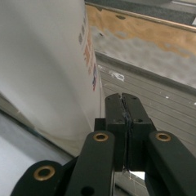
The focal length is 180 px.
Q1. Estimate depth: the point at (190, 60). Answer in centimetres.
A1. That's 19 centimetres.

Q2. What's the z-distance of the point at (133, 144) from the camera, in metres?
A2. I'd say 0.08 metres.

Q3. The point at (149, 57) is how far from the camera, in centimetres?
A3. 22 centimetres.

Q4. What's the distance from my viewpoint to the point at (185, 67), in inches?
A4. It's roughly 8 inches from the lens.

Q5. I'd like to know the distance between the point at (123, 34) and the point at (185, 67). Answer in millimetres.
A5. roughly 80 millimetres

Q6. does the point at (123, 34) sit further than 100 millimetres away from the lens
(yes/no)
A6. yes

